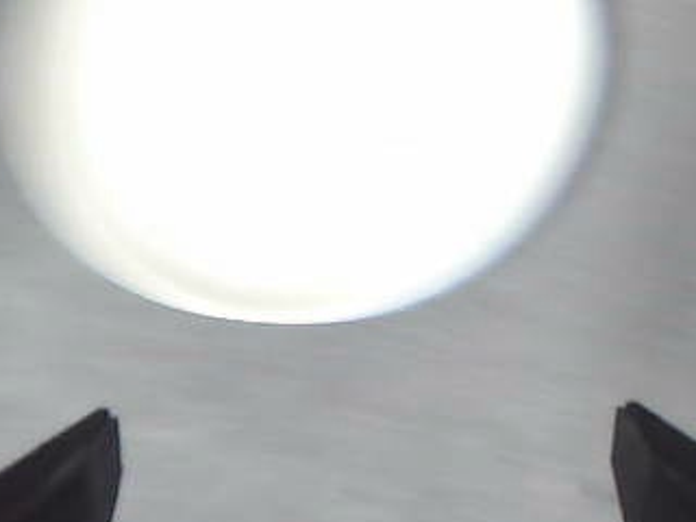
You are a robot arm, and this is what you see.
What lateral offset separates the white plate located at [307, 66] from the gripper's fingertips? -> Maybe 23 mm left.
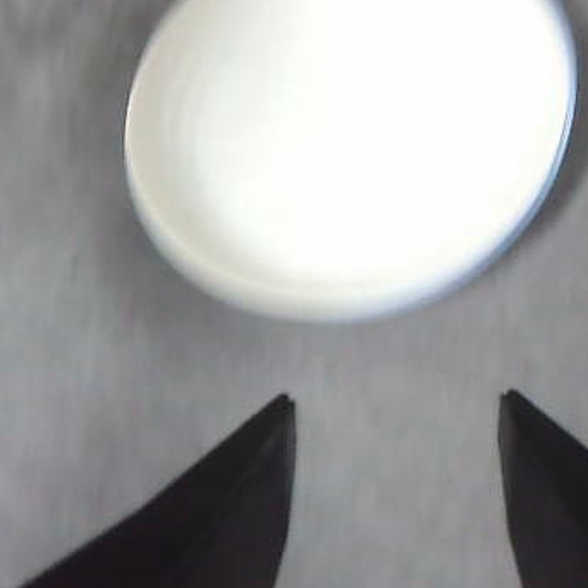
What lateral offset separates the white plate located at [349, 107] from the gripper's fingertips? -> Maybe 22 mm left.
